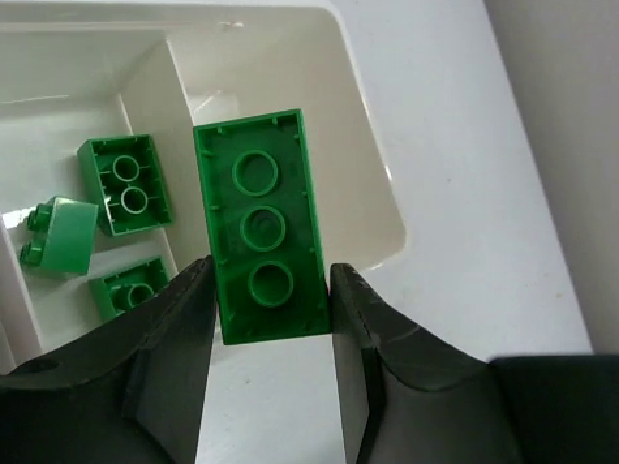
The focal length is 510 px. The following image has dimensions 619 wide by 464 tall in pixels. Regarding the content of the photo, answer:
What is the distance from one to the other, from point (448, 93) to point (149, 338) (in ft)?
1.510

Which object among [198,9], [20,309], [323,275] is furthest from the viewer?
[198,9]

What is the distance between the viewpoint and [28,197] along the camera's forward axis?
23.5 cm

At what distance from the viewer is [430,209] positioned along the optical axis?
0.441 meters

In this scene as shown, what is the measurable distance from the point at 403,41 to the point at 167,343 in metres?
0.430

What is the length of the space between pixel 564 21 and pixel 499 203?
0.764 feet

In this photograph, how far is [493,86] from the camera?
0.552 meters

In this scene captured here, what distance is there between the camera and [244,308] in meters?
0.144

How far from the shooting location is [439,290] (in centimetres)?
43.0

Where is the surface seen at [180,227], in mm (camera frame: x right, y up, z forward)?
(-65, 2, 256)

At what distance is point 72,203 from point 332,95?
141 millimetres

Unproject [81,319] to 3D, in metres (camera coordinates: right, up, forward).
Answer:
(-0.109, -0.042, 0.242)

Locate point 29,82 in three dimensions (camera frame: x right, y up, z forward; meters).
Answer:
(-0.122, 0.065, 0.216)

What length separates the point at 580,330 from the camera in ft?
1.935

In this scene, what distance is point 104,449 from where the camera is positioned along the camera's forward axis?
6.2 cm

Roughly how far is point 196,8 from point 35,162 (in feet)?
0.353

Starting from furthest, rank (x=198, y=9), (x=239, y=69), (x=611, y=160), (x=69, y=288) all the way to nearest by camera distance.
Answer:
(x=611, y=160) → (x=239, y=69) → (x=69, y=288) → (x=198, y=9)

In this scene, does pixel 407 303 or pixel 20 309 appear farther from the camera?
pixel 407 303

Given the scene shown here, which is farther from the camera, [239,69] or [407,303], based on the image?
[407,303]

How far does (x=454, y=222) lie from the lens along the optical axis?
461mm

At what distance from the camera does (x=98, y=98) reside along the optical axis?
259 mm

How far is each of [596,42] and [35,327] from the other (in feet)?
1.979
